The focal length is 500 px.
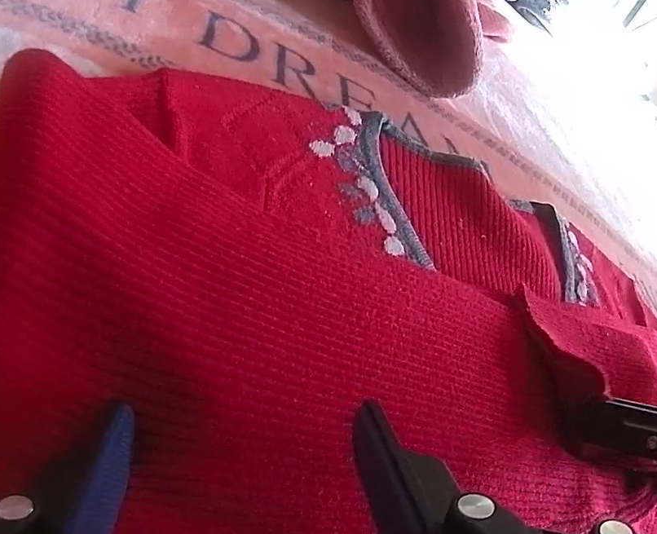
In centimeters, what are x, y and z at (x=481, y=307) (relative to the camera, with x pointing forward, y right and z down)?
(20.8, 6.6, 1.7)

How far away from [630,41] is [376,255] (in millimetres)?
2066

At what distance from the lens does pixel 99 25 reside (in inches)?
7.59

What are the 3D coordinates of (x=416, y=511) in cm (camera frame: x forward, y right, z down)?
(8.0, 1.7, 4.2)

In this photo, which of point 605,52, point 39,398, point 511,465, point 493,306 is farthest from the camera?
point 605,52

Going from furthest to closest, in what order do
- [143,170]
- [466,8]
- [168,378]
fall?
1. [466,8]
2. [143,170]
3. [168,378]

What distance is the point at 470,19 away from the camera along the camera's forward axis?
0.945ft

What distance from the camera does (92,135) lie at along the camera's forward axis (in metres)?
0.132

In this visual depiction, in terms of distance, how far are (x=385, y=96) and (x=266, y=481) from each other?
24.6cm

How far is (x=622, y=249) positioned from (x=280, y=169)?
37.8 centimetres

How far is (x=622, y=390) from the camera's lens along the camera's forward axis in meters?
0.217

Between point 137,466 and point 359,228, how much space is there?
5.32 inches

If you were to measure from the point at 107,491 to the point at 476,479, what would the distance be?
12.1 centimetres

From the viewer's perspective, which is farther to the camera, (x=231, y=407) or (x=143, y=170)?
(x=143, y=170)

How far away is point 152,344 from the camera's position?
11.5 centimetres

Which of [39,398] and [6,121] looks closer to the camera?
[39,398]

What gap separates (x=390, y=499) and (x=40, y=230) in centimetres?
10.1

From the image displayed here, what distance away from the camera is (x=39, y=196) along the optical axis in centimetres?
11.0

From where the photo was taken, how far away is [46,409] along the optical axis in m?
0.094

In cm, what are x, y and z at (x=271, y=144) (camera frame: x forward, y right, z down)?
(20.5, -2.3, -5.1)

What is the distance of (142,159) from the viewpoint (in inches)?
5.73

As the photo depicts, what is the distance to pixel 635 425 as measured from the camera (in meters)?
0.169

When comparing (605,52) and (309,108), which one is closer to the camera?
(309,108)
